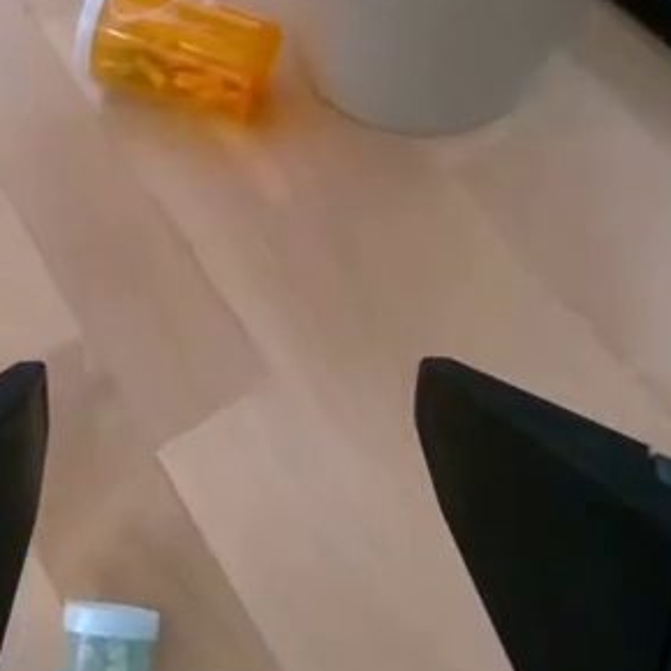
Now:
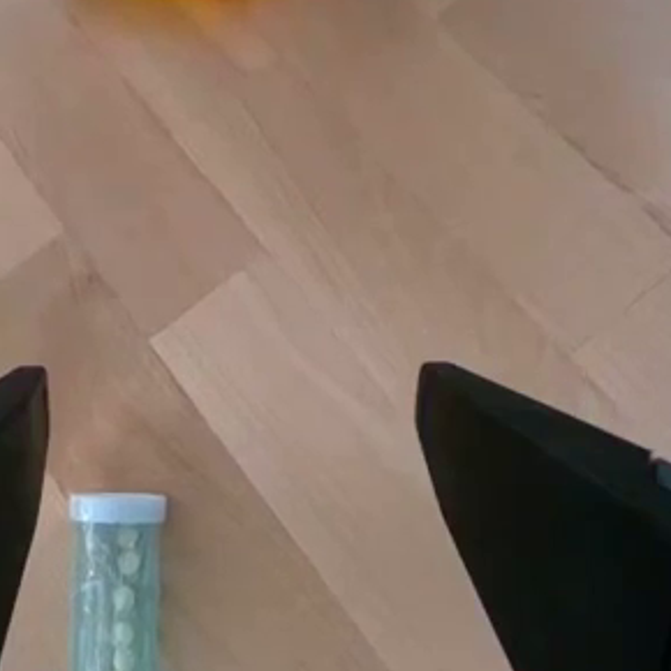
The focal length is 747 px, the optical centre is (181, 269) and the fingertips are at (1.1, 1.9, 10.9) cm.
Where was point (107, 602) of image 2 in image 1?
out of view
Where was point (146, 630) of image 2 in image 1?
out of view
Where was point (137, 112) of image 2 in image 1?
[163, 228]
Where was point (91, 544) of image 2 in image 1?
[82, 656]
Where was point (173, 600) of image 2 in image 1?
out of view
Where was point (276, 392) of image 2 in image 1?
[277, 517]
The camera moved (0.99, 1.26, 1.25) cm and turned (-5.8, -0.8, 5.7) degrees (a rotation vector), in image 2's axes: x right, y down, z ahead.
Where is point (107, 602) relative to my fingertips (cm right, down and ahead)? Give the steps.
Same point in image 1: out of view, so can't triangulate
Depth ≈ 19.8 cm
Right of the camera = (x - centre x) · depth / focal length = (107 - 181) · 19.8 / 747 = -2.0 cm
Down from the camera = (y - centre y) · depth / focal length = (602 - 269) · 19.8 / 747 = 8.8 cm
Offset = (right, down, depth) - fingertips = (-2.0, 8.8, 19.8) - (1.1, 1.9, 10.9) = (-3.1, 6.9, 8.9) cm
Is that point where the fingertips would close? no
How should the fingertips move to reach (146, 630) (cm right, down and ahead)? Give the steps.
Same point in image 1: out of view, so can't triangulate
Depth ≈ 19.9 cm
Right of the camera = (x - centre x) · depth / focal length = (146 - 181) · 19.9 / 747 = -0.9 cm
Down from the camera = (y - centre y) · depth / focal length = (630 - 269) · 19.9 / 747 = 9.6 cm
Offset = (right, down, depth) - fingertips = (-0.9, 9.6, 19.9) - (1.1, 1.9, 10.9) = (-2.0, 7.7, 9.0) cm
Is that point where the fingertips would close? no
